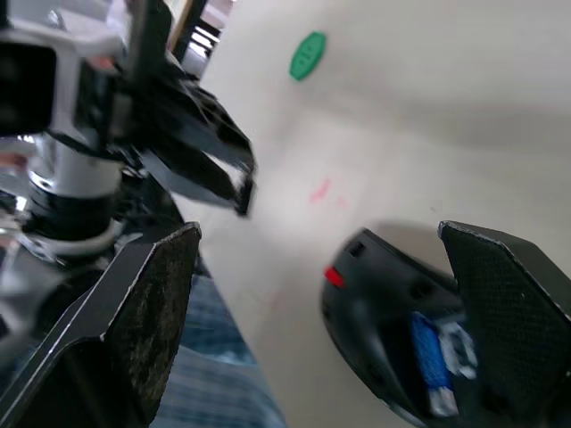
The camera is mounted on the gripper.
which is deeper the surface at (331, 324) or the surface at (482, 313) Looks like the surface at (331, 324).
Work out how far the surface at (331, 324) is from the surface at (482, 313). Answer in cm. ~10.5 cm
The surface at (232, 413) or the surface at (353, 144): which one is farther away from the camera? The surface at (232, 413) lies farther out.
